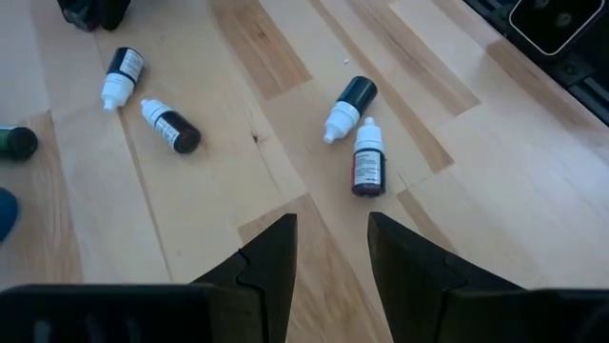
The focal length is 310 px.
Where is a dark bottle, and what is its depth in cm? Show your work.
Location: (17, 137)
Edge pixels: (19, 127), (19, 160)
Size in the image = 160 - 127 = 33 px
Physical size: about 2.2 cm
Distance = focal length * physical size / size in the image = 310 * 2.2 / 33 = 20.7 cm
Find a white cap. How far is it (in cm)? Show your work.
Location: (368, 139)
Edge pixels: (357, 133), (381, 135)
Size in the image = sqrt((381 - 357)^2 + (135 - 133)^2) = 24 px
Physical size: about 1.4 cm
Distance = focal length * physical size / size in the image = 310 * 1.4 / 24 = 18.1 cm
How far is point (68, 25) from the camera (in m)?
0.256
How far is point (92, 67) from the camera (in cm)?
23.5
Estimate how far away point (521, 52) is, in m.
0.220
